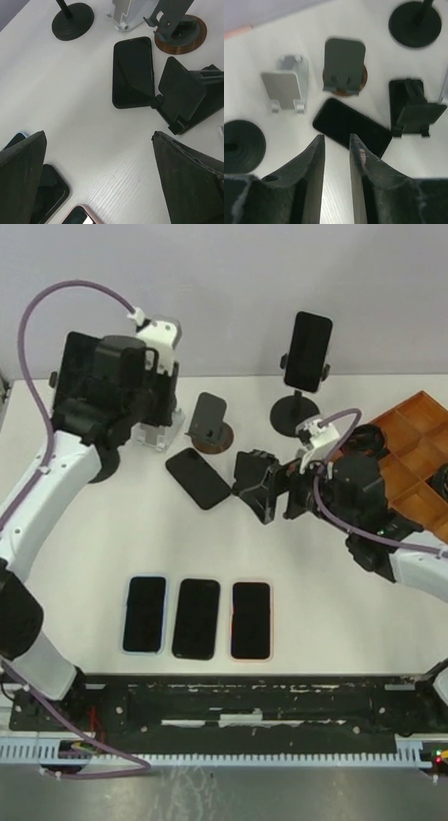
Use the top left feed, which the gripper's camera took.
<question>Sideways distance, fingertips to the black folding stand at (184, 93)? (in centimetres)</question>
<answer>Right: 10.8 cm.</answer>
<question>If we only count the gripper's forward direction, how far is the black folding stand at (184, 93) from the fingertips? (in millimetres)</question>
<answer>Approx. 100 mm.</answer>
